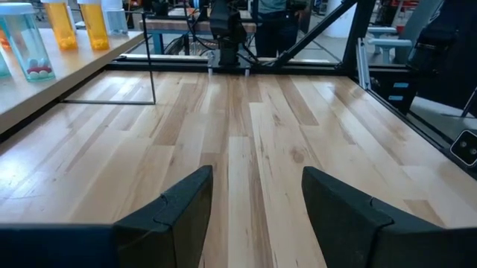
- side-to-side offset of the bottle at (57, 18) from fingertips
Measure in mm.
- left: 238 millimetres
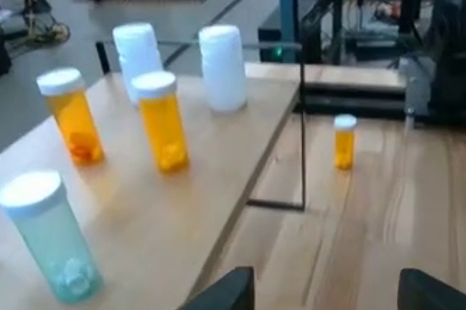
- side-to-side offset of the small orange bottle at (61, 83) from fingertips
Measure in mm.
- left: 157 millimetres
